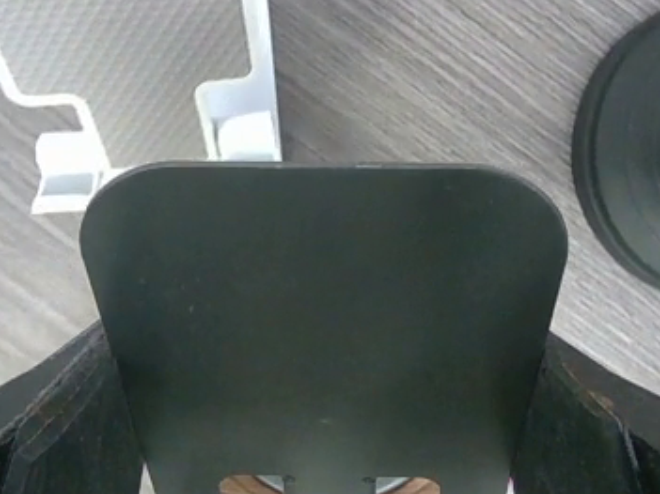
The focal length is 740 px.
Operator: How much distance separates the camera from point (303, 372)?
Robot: approx. 12.1 centimetres
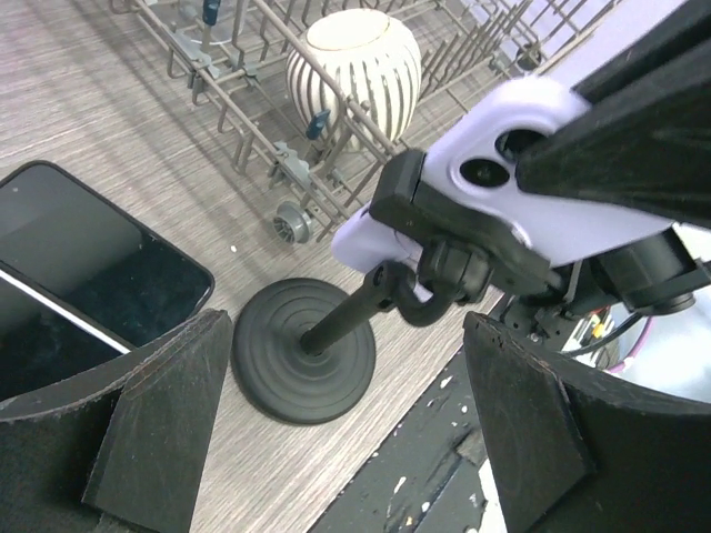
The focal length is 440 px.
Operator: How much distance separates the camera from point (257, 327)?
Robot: approx. 31.2 centimetres
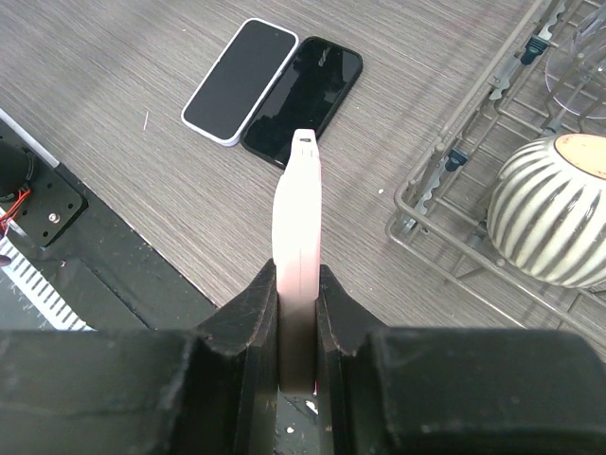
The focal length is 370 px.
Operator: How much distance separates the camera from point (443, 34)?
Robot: approx. 39.5 centimetres
